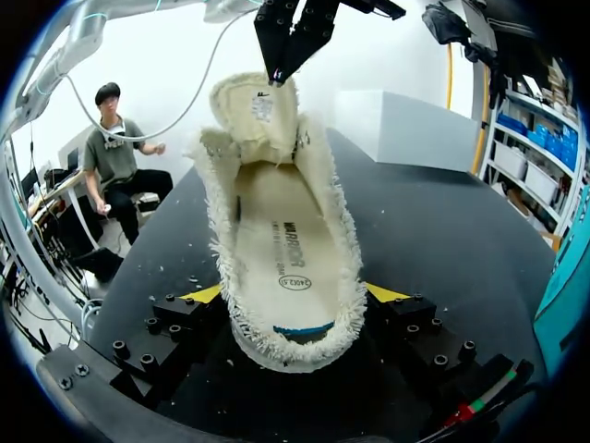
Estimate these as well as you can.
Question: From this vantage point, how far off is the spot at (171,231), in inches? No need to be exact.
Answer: It's 7 inches away.

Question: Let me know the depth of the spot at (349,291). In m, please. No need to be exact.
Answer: 0.08 meters from the camera.

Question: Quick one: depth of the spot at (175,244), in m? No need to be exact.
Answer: It's about 0.17 meters away.

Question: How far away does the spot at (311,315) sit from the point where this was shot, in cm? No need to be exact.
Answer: Depth: 8 centimeters.

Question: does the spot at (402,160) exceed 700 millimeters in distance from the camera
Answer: No

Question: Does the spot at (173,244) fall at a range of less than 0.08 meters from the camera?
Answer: No

